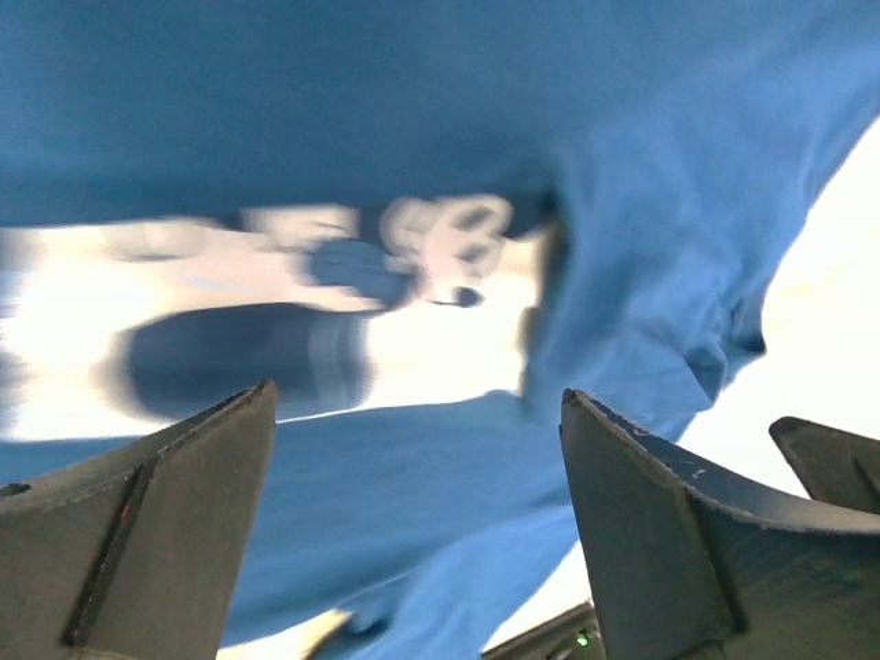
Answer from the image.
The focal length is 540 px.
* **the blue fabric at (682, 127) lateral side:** Right
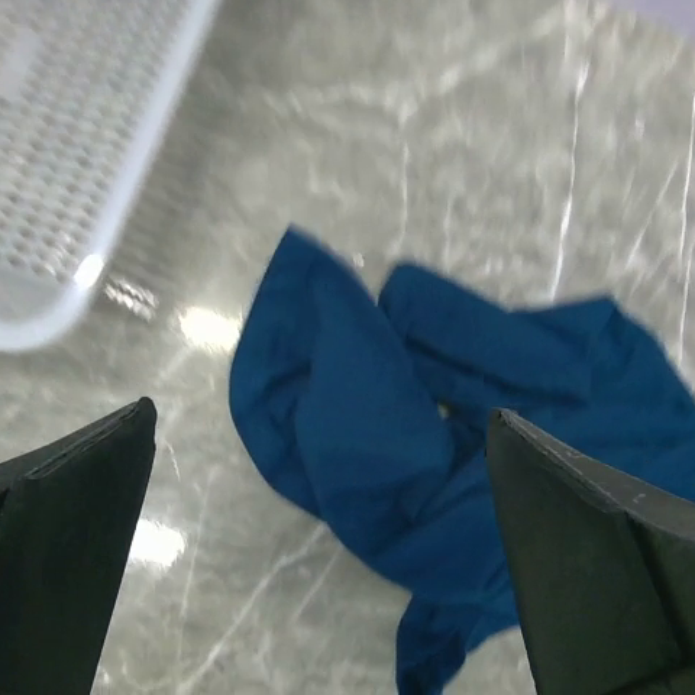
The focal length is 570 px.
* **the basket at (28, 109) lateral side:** Left
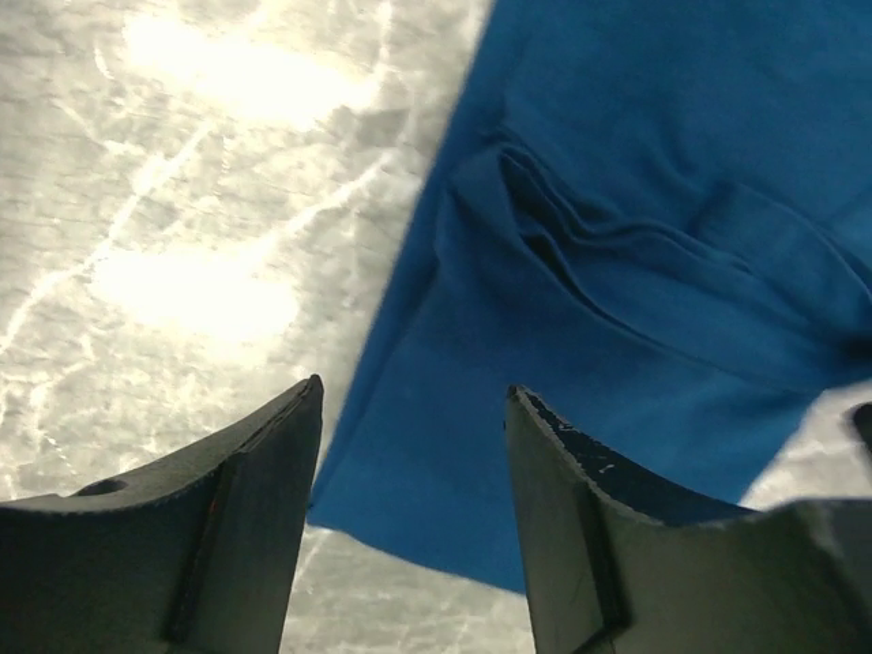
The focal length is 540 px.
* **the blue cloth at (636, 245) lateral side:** Right
